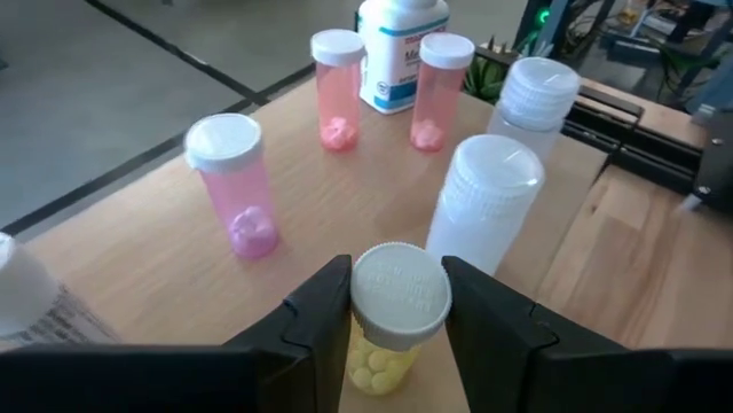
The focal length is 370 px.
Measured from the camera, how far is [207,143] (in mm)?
133

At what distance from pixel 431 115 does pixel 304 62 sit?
2259 mm

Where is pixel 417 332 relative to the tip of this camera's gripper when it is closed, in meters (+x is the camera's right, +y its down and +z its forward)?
(0.002, 0.011, -0.020)

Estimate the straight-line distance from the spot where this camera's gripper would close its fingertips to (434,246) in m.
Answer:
0.053

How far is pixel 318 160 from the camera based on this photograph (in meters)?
0.217

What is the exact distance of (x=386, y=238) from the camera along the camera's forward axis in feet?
0.593

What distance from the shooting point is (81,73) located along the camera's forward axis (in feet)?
6.873

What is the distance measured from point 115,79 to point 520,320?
258.3 centimetres

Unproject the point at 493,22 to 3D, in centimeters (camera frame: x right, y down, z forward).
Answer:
(91.9, -138.9, 273.0)

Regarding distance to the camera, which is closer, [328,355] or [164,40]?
[328,355]

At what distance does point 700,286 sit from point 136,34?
3055 millimetres

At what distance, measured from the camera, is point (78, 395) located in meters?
0.035

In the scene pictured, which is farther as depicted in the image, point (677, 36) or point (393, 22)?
point (677, 36)

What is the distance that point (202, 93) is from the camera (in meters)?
2.001

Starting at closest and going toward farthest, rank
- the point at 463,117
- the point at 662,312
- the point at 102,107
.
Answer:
the point at 463,117
the point at 662,312
the point at 102,107

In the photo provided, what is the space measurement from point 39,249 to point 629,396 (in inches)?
8.74

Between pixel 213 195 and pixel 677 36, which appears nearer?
pixel 213 195

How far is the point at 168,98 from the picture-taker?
196.4cm

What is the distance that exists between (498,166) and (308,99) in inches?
6.65

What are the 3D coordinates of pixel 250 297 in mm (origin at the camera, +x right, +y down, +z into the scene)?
(-50, 37, 157)

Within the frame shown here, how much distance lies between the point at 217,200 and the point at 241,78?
2.213m

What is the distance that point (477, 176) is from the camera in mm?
127

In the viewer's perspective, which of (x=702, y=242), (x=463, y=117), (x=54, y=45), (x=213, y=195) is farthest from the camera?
(x=54, y=45)

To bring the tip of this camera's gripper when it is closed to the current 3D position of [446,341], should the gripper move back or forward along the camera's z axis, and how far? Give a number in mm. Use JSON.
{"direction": "forward", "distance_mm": 39}

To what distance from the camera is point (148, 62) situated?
2.203 meters

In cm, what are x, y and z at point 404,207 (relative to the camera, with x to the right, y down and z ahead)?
(1.9, -0.1, 19.5)

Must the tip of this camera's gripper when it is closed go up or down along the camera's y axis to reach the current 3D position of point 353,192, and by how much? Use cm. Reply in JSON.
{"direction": "up", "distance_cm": 2.9}
